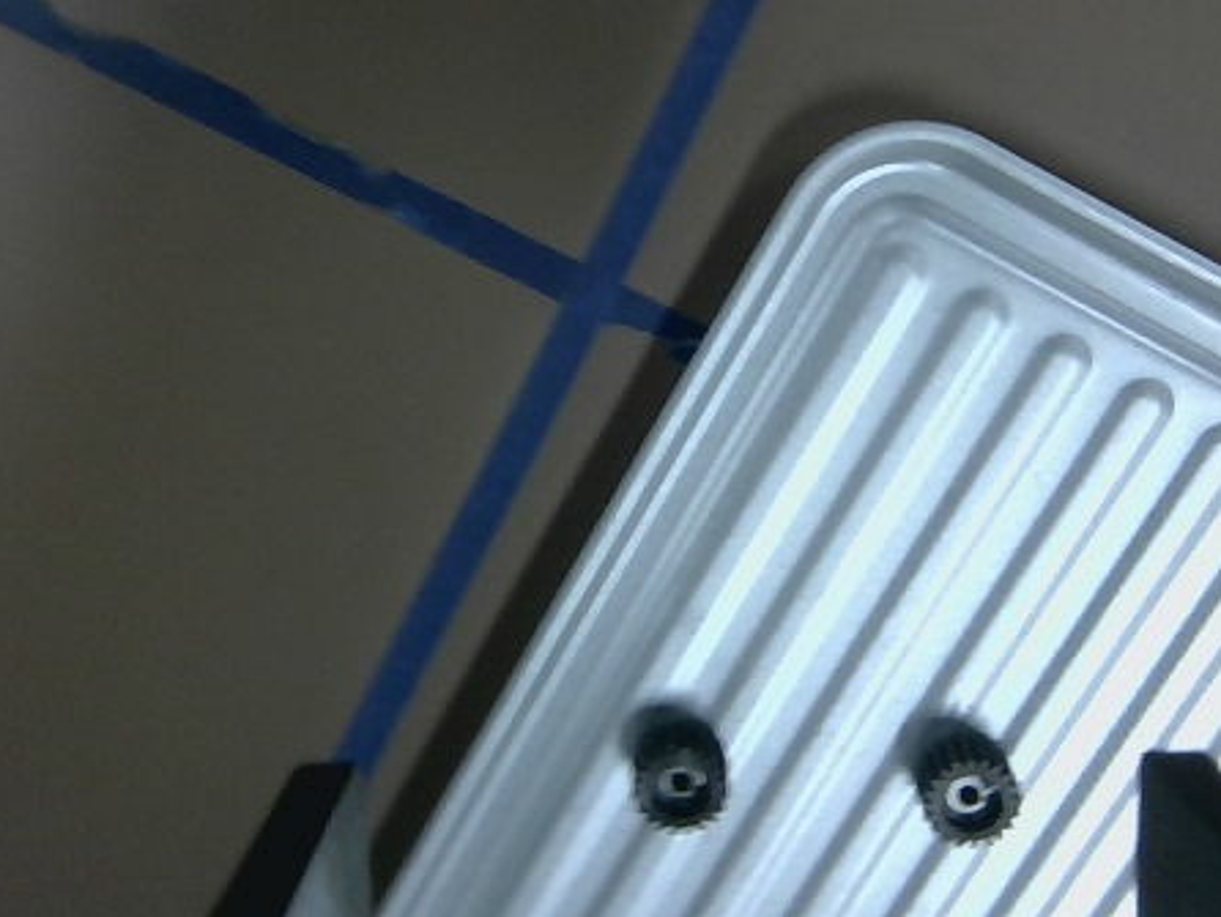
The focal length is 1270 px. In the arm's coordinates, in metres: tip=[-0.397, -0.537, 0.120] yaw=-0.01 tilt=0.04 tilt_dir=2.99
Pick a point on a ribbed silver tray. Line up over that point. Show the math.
Ribbed silver tray: pixel (1134, 463)
Going straight down, the gripper lands at: (726, 529)
Gap right in the picture: about 0.089 m
Gap up in the picture: about 0.013 m
Picture right, in the arm's axes = (cos(yaw), sin(yaw)) = (cos(-0.01), sin(-0.01)) = (1.000, -0.010)
Picture up, in the arm's axes = (-sin(yaw), cos(yaw)) = (0.010, 1.000)
Move = gap right * picture right + gap up * picture up = 0.089 * (1.000, -0.010) + 0.013 * (0.010, 1.000) = (0.089, 0.012) m
New position = tip + move = (-0.397, -0.537) + (0.089, 0.012) = (-0.308, -0.525) m
Distance to move = sqrt(0.089^2 + 0.012^2) = 0.090 m
Lined up already (within 0.02 m)? 0.090 >= 0.02, so no
